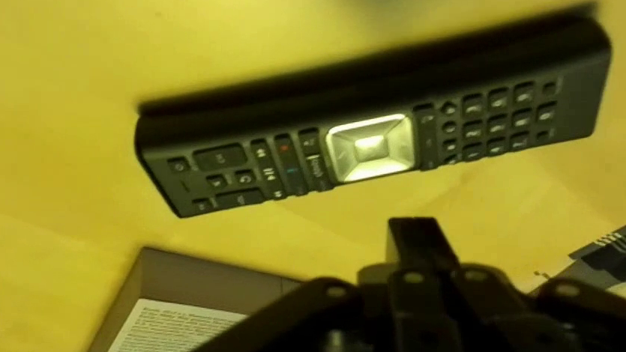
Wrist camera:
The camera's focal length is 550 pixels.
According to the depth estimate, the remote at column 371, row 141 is 8.8 in from the camera.
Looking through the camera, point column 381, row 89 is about 8.6 in away.
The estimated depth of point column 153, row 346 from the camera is 12.7 in.
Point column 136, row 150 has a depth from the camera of 8.8 in.
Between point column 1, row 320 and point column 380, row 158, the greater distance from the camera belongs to point column 1, row 320.
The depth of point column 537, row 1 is 8.5 in.
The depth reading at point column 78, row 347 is 15.2 in.
